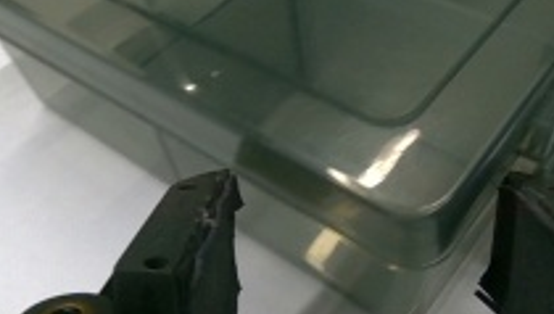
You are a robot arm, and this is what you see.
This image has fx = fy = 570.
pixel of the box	(336,46)
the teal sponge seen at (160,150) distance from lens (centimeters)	no teal sponge in this image
